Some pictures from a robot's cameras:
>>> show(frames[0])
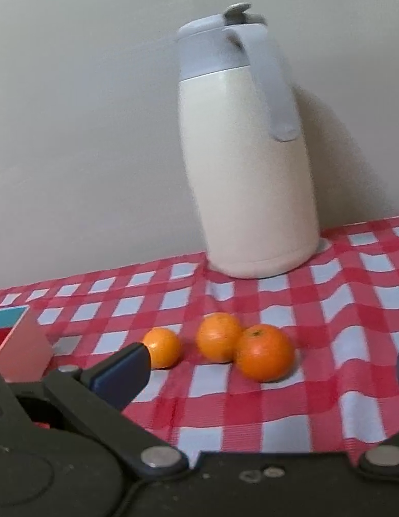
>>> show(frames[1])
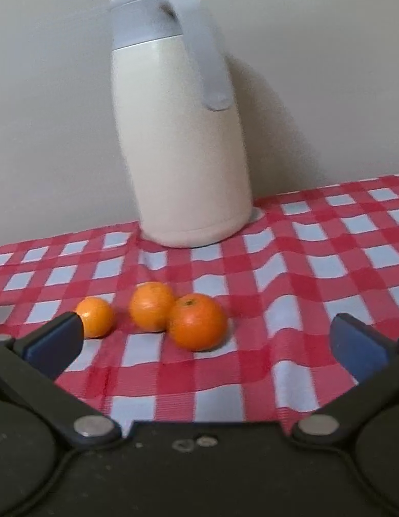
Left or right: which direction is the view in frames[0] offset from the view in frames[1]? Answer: left
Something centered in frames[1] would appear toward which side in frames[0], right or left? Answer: right
